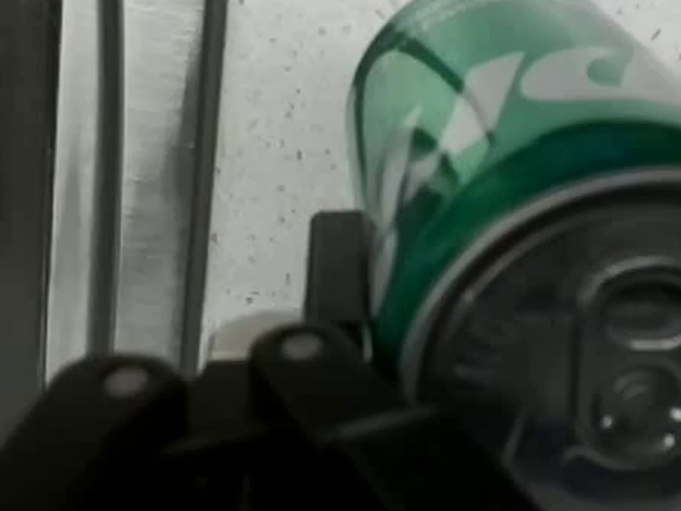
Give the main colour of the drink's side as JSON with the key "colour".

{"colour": "green"}

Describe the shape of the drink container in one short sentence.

It is a cylinder with a round, flat end.

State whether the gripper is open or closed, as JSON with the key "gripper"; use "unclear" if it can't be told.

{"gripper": "unclear"}

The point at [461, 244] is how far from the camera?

12.5cm.

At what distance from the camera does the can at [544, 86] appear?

It's about 14.4cm away.

